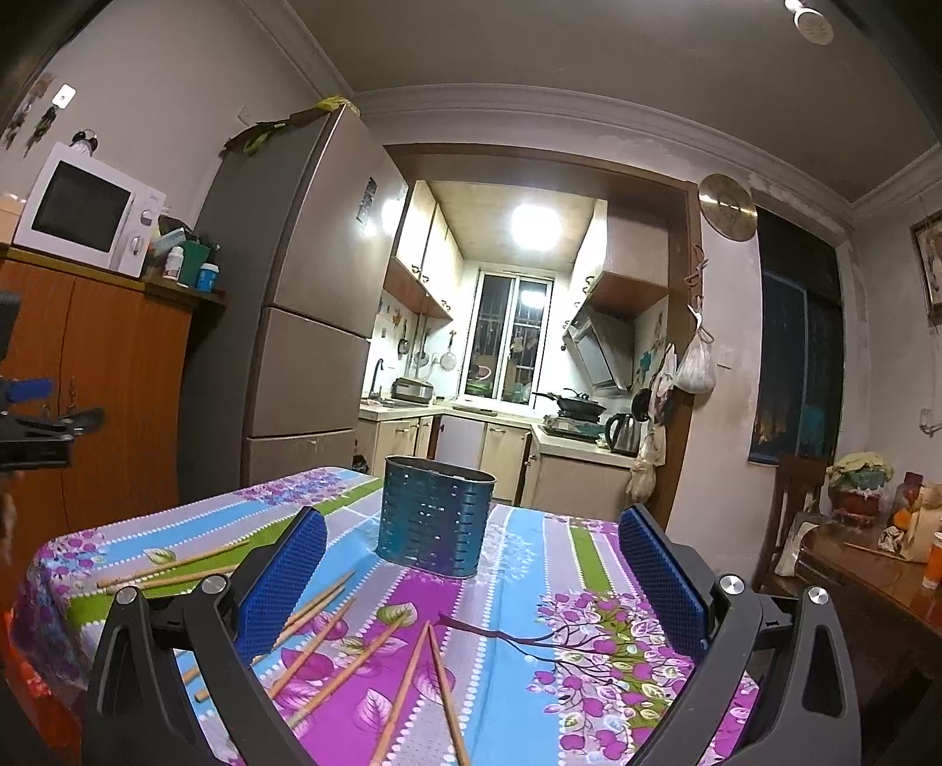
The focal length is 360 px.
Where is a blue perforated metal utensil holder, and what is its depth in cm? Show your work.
Position in the image: (436, 525)
Edge pixels: (382, 507), (486, 527)
Size in the image = √((486 − 382)² + (527 − 507)²) = 106 px
Actual size ≈ 14.2 cm
Distance = focal length × actual size / size in the image = 360 × 14.2 / 106 = 48.2 cm
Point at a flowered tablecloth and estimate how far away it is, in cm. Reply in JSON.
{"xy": [530, 678], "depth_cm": 25.2}
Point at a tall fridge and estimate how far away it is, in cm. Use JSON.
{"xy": [307, 307], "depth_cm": 94.3}
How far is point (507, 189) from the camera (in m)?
2.11
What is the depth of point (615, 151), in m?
1.31
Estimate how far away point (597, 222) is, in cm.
188.1
